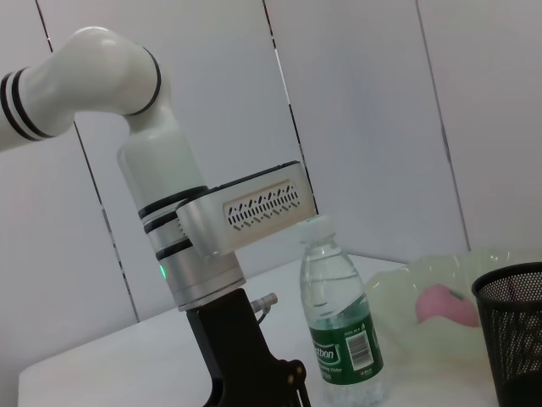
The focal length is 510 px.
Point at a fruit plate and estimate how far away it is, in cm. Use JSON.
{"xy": [437, 339], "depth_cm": 49.4}
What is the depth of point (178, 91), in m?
0.970
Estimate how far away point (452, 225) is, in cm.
74.4
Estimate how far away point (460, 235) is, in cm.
73.7
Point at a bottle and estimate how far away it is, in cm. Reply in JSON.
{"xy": [334, 298], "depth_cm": 46.2}
